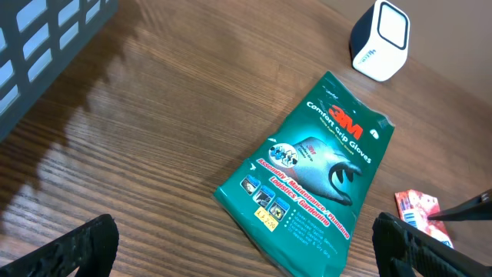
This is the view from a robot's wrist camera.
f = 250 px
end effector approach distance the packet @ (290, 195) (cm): 12
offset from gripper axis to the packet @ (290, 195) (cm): right by 4, down by 8
